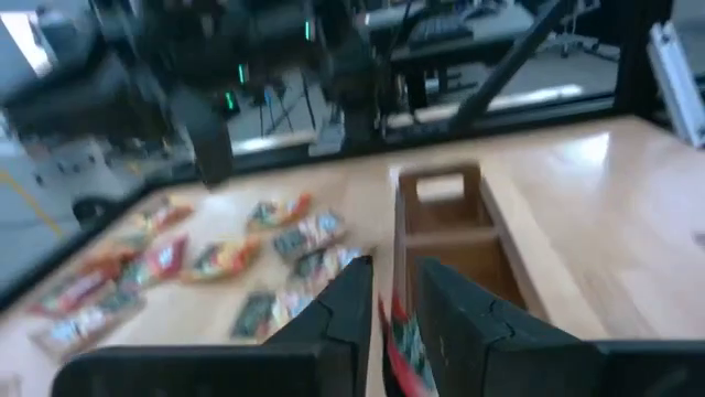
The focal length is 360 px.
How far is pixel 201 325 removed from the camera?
0.289m

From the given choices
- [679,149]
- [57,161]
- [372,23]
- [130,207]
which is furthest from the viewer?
[57,161]

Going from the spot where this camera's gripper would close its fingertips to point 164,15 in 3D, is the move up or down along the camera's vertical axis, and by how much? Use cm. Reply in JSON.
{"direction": "up", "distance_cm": 12.8}

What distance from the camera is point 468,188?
311 mm

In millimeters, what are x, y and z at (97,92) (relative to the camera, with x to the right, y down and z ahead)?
(-152, -65, 208)

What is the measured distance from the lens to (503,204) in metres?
0.350

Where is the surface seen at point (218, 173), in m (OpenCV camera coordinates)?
(-0.081, -0.017, 0.211)

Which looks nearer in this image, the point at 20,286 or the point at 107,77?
the point at 107,77

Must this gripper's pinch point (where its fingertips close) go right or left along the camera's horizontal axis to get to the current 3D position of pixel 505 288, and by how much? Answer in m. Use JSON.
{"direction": "right", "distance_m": 0.086}

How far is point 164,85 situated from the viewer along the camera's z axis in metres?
0.214

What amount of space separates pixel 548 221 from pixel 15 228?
391.3 cm

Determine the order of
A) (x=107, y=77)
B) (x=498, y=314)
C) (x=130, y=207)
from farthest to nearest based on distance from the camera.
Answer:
(x=130, y=207)
(x=107, y=77)
(x=498, y=314)

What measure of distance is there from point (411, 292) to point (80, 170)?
16.235ft

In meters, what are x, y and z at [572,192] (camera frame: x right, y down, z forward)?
(0.210, -0.009, 0.343)

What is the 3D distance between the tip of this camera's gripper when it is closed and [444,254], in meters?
0.141

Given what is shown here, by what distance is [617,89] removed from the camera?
18.18 inches

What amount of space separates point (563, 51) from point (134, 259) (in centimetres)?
466.1

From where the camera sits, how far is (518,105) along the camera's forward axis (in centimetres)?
52.9

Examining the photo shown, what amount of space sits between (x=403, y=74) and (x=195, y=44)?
29.86 inches

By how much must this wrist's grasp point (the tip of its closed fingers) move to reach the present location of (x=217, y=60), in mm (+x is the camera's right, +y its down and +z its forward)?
(-101, -112, 124)

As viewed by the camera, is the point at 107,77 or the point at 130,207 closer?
the point at 107,77

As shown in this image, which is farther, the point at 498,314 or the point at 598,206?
the point at 598,206

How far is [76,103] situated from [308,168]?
0.342 meters

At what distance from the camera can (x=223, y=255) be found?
0.363 m

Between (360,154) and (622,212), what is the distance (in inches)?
12.69

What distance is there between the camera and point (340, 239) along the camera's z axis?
355 millimetres

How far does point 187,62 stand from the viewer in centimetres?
22.4
